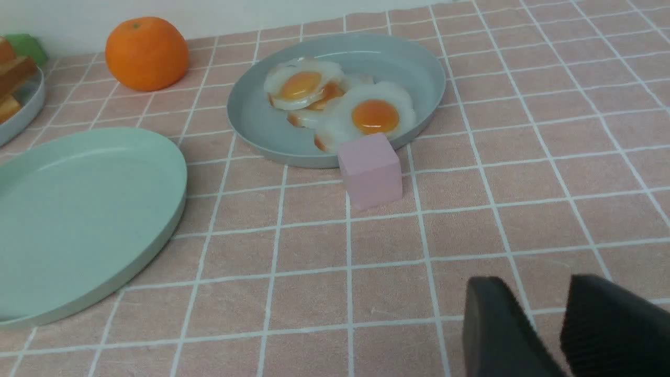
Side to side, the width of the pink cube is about 3.7 cm.
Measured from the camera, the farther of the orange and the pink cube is the orange.
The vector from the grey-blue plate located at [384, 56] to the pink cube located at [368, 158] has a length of 19.0 cm.
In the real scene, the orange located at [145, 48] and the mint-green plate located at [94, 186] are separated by 14.6 cm, point to point.
